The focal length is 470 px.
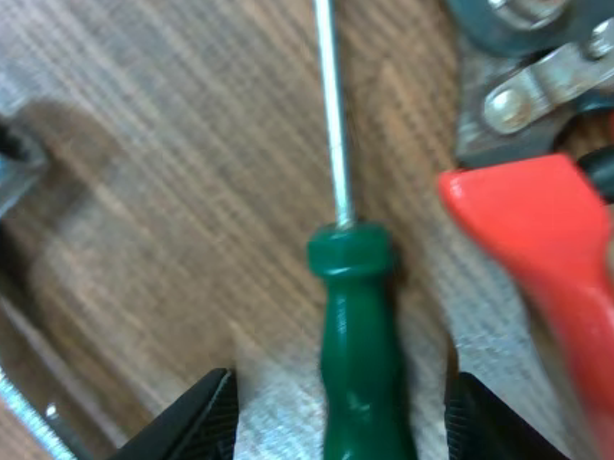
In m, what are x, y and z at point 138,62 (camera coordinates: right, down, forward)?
(-0.030, -0.030, 0.084)

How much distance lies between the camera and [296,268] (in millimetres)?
92

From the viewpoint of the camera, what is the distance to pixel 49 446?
0.285 ft

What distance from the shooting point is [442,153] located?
0.086 metres

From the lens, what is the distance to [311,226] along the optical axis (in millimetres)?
90

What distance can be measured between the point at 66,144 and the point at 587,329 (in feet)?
0.322

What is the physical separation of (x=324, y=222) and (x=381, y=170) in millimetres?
15

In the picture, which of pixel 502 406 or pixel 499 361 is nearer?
pixel 502 406

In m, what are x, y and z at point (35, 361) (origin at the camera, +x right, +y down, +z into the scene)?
(-0.051, 0.025, 0.093)

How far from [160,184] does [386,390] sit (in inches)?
2.26

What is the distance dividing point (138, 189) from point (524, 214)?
69 millimetres

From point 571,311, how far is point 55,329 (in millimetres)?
98

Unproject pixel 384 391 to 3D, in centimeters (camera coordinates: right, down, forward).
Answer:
(1.5, 3.0, 8.7)

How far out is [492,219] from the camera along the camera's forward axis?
7.5 centimetres

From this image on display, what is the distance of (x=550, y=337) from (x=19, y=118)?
0.111 meters

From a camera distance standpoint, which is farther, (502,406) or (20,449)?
(20,449)

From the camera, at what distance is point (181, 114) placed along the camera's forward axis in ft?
0.282

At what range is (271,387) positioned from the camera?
0.323 feet

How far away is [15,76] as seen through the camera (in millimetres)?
86

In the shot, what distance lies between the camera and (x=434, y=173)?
0.087m
